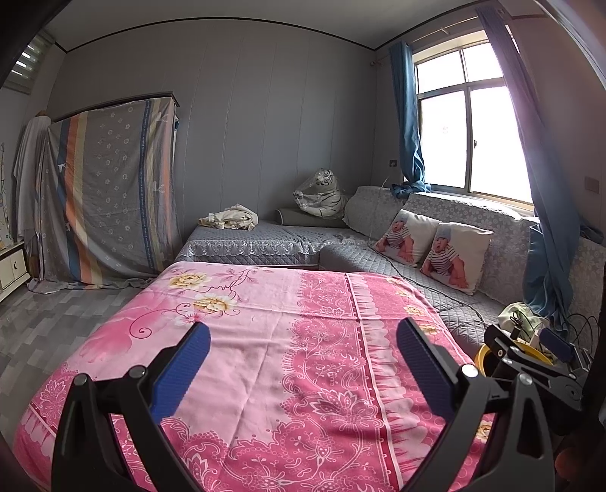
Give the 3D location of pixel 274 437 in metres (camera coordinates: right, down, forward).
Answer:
(-0.032, 0.201, 0.201)

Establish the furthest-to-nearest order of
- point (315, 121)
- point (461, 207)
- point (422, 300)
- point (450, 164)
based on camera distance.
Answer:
point (315, 121), point (450, 164), point (461, 207), point (422, 300)

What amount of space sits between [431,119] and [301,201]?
166.5 cm

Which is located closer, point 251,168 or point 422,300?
point 422,300

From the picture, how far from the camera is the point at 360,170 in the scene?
2.639 metres

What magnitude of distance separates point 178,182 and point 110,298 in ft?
4.312

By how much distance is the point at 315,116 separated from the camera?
2286 mm

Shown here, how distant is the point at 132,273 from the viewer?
1.659 metres

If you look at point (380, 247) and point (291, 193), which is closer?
point (380, 247)

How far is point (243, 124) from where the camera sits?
2.089m

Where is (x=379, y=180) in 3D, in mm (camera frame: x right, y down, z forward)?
(901, -916, 2555)

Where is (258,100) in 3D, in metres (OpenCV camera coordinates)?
(-0.478, -1.673, 2.046)

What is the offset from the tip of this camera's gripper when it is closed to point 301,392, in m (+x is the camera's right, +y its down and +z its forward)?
(-0.002, 0.146, 0.144)

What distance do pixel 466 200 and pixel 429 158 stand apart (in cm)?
91.3

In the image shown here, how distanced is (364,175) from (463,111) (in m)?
1.469

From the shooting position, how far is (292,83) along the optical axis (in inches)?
81.78

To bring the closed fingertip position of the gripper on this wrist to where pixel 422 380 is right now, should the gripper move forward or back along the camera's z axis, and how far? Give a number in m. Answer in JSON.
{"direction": "back", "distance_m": 0.059}

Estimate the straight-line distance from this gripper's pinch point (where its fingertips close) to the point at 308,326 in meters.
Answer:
0.311

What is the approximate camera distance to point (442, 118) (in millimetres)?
1691

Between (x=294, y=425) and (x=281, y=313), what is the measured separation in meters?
0.256

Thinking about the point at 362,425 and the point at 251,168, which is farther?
the point at 251,168

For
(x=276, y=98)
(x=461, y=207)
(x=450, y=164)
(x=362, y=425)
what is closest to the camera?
(x=362, y=425)

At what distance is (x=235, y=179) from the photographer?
88.40 inches

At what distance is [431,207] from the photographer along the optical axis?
149.5cm

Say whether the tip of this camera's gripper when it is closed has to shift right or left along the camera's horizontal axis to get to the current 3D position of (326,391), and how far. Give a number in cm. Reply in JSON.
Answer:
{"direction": "right", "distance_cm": 3.2}

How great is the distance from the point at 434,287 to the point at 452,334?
1.364 feet

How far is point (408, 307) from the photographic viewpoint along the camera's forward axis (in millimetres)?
498
